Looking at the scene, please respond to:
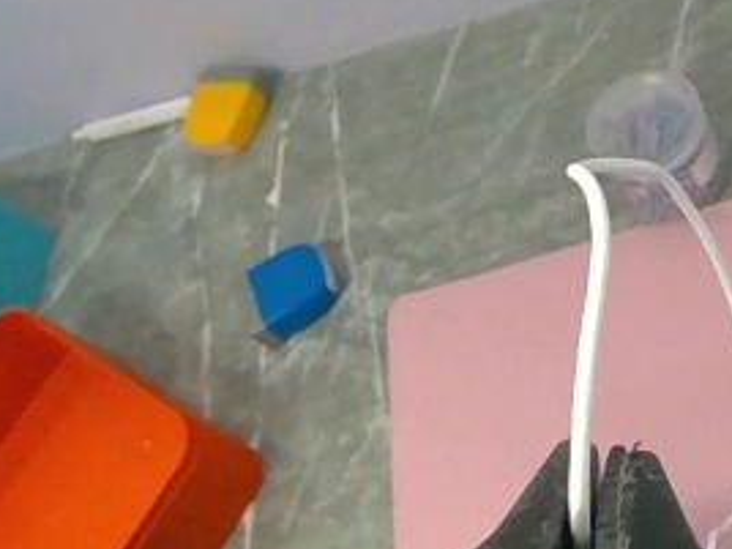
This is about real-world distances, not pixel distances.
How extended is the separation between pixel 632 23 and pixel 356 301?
223 mm

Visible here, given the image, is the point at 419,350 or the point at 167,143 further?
the point at 167,143

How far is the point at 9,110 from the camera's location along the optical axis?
867 mm

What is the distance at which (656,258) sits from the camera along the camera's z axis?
1.942ft

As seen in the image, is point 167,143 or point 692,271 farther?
point 167,143

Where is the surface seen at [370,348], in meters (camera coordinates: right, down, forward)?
(0.005, 0.040, 0.663)

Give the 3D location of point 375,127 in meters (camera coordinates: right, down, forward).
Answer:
(0.009, -0.088, 0.735)

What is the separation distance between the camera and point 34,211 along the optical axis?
33.77 inches

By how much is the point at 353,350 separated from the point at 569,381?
133 millimetres

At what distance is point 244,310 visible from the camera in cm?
72.3

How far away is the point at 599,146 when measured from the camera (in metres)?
0.582

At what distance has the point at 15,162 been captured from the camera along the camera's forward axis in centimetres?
89.4

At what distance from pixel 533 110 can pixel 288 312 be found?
0.583ft

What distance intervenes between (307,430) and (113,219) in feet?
0.756

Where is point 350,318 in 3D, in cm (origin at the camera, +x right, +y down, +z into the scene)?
(-0.5, 2.4, 68.0)

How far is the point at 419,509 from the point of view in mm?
600

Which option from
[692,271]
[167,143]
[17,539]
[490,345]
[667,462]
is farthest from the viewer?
[167,143]

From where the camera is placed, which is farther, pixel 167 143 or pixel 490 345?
pixel 167 143

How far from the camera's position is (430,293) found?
25.85 inches

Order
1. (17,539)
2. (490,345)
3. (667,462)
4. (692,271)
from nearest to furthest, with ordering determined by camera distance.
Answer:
(667,462) < (692,271) < (490,345) < (17,539)

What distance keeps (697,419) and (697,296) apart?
6.5 centimetres

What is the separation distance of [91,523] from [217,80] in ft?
0.934

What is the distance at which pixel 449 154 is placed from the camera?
697mm
